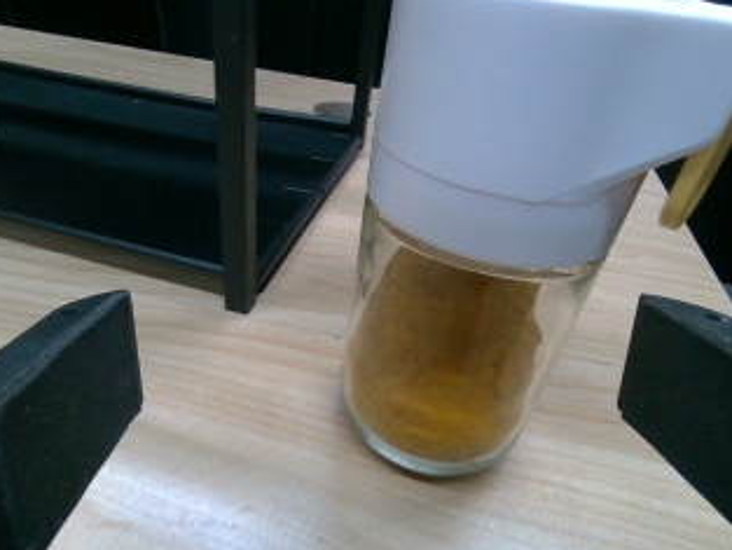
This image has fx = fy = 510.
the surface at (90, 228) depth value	18 cm
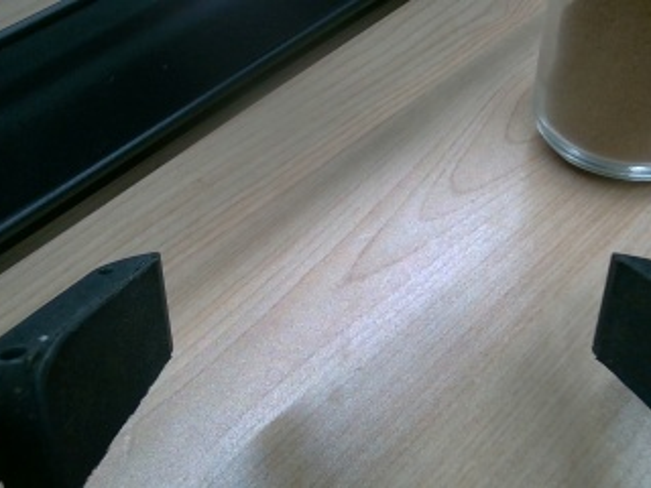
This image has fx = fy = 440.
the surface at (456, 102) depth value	22 cm
